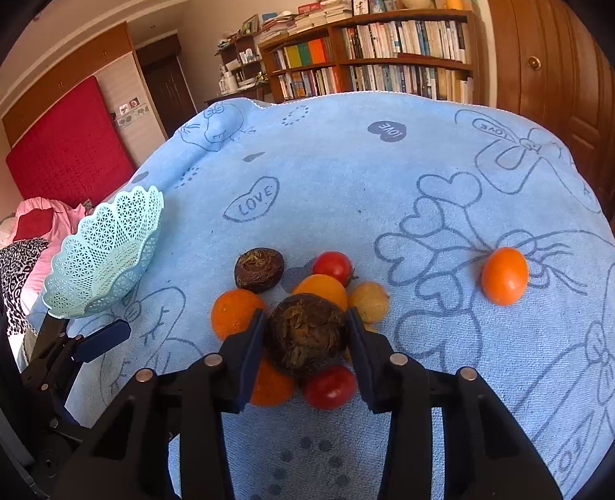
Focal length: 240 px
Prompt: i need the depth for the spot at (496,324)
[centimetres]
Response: 11.8

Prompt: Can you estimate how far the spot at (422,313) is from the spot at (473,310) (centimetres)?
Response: 3.8

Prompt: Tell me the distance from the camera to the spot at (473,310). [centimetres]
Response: 13.1

